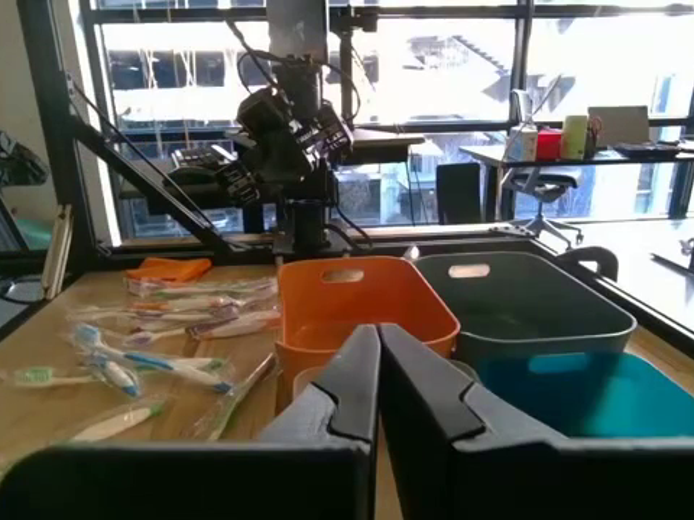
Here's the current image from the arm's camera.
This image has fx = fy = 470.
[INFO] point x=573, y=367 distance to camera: 0.4 meters.
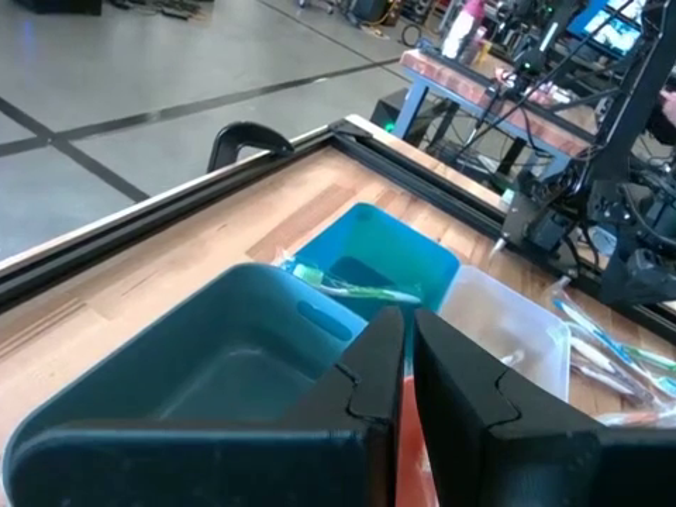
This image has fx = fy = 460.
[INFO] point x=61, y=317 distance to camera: 0.3 meters.
